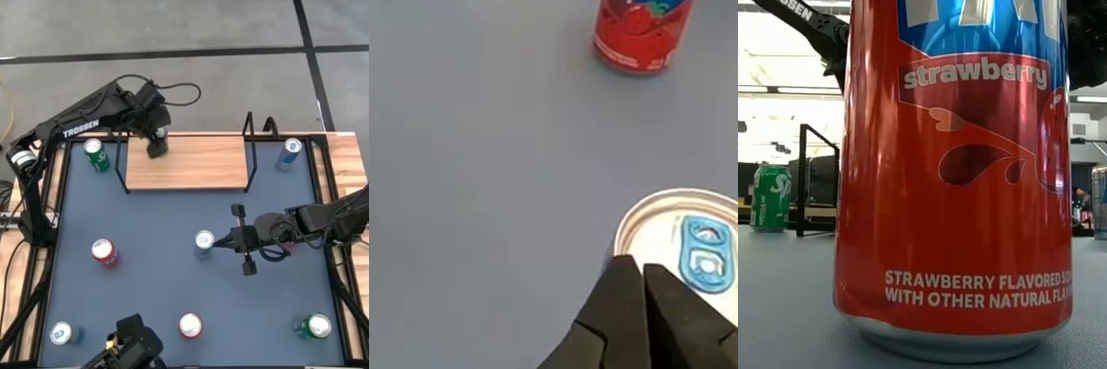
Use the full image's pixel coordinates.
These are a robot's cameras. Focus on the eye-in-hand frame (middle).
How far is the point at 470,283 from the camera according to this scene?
27.6 centimetres

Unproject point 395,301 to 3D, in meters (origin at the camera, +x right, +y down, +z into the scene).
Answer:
(-0.077, 0.058, 0.265)

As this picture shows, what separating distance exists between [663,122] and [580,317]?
0.32 metres

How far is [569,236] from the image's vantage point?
0.30 m

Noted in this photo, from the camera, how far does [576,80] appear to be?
39.7 cm

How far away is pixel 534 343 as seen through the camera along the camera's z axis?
258 millimetres

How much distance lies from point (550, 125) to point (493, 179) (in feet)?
0.21

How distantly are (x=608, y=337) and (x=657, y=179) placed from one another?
27.9cm

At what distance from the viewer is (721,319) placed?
0.08 metres

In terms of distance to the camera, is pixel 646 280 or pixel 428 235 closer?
pixel 646 280

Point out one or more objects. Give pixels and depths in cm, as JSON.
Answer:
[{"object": "blue-tab can", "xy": [709, 262], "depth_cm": 14.2}]

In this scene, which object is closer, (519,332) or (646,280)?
(646,280)

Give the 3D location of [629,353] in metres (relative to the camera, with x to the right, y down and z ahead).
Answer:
(0.010, 0.021, 0.066)

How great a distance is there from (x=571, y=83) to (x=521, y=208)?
0.408 ft

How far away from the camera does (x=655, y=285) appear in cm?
9.0

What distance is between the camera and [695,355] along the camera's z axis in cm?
6.6

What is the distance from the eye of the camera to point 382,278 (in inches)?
10.71

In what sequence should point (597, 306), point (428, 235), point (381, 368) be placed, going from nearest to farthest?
point (597, 306) < point (381, 368) < point (428, 235)
